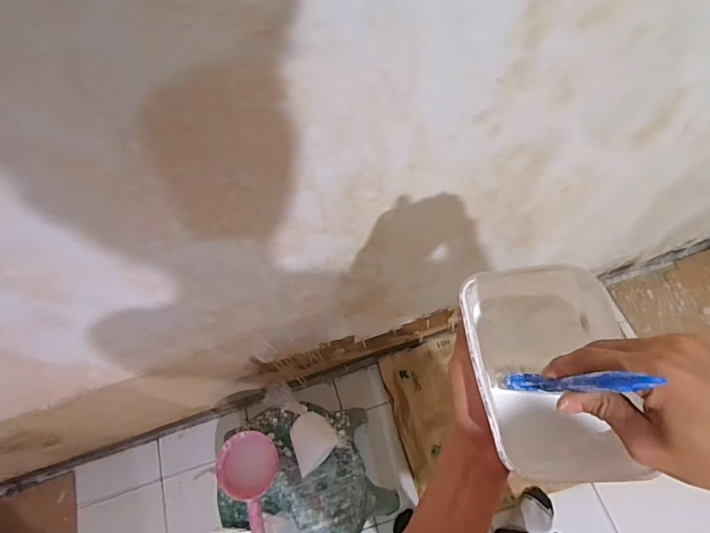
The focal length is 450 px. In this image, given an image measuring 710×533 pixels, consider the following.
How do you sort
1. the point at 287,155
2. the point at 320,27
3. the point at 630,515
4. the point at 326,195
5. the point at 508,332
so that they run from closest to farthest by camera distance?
the point at 320,27 < the point at 508,332 < the point at 287,155 < the point at 326,195 < the point at 630,515

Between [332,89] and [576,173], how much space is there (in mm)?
528

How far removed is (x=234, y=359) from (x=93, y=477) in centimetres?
76.8

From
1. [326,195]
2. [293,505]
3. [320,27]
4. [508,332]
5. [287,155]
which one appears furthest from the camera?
[293,505]

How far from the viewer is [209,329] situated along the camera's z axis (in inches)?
34.90

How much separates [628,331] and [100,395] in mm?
1519

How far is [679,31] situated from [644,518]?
3.979 ft

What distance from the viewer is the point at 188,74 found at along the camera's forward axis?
367 millimetres

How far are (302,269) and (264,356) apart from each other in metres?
0.434

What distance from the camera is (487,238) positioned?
35.03 inches

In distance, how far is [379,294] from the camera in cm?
98.2

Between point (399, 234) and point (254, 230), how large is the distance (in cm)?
27.0

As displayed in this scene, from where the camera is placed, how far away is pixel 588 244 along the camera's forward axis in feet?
3.709

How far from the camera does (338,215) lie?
64.8cm

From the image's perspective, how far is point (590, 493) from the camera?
1289 mm

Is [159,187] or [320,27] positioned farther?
[159,187]

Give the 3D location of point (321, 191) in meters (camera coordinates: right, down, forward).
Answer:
(-0.045, -0.099, 0.581)

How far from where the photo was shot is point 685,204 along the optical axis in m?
1.108

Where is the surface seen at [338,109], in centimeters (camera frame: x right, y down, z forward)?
(-1.8, -16.5, 46.1)

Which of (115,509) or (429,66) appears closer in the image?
(429,66)

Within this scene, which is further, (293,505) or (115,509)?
(115,509)

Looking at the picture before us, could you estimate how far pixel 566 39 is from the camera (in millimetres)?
473

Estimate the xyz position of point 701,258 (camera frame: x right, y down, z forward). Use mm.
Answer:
(1143, -31, 1543)
